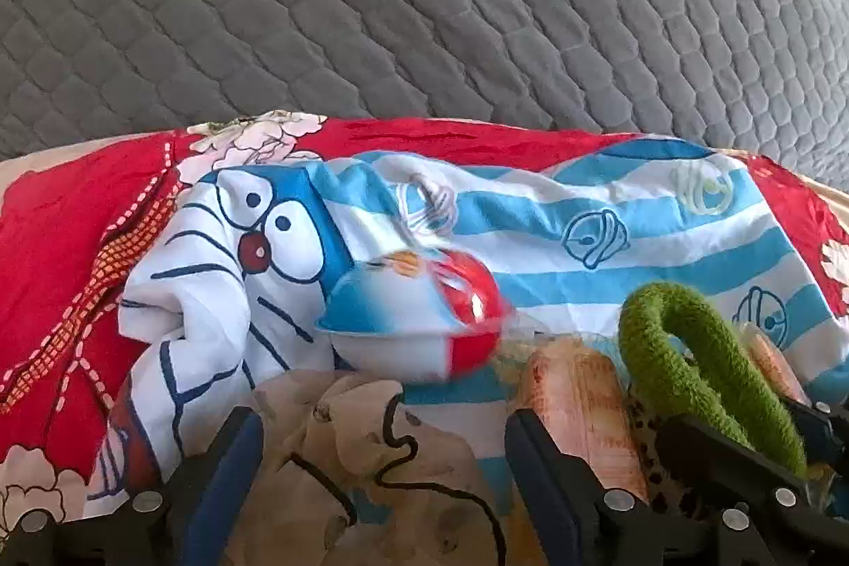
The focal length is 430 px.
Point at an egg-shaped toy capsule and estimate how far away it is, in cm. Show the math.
Position in the image: (414, 315)
Edge pixels: (413, 249), (413, 381)
Size in the image = 381 - 249 = 132 px
True size ~ 4.4 cm
Depth = focal length * true size / size in the image = 430 * 4.4 / 132 = 14.3 cm
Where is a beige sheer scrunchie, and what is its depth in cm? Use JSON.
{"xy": [366, 533], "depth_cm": 9.7}
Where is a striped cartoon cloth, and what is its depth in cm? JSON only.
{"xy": [533, 242], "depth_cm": 19.1}
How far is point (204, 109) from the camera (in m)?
0.353
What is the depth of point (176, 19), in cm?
29.4
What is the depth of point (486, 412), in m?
0.151
